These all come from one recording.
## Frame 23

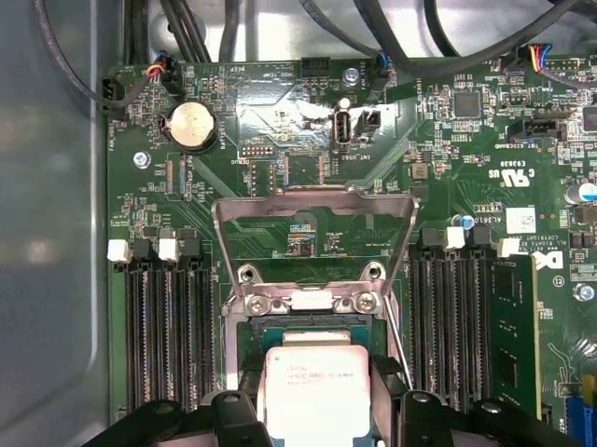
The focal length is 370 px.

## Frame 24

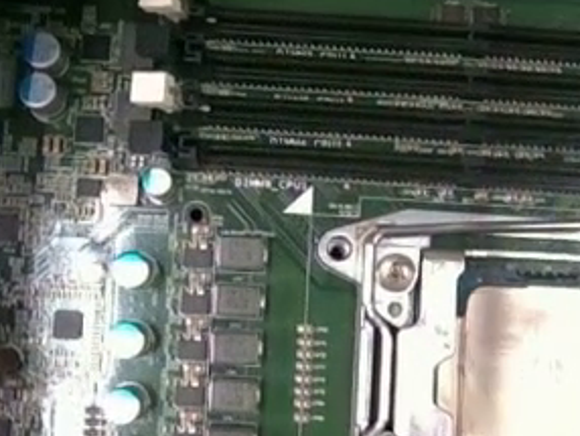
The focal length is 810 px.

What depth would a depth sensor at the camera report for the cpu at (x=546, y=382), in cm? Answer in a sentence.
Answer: It's about 17.1 cm away.
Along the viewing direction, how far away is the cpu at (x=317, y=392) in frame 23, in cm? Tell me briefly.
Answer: Approximately 14.5 cm.
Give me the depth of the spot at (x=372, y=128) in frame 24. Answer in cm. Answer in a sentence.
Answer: It's about 18.5 cm away.
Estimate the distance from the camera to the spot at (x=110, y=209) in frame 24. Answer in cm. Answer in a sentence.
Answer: Its depth is about 18.4 cm.
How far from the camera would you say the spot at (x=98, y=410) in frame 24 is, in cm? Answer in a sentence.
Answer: The spot at (x=98, y=410) in frame 24 sits about 17.8 cm away.
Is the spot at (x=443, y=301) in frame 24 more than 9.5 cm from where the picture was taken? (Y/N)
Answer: Y.
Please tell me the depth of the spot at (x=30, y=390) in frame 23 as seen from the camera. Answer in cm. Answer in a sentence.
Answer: Its depth is about 12.1 cm.
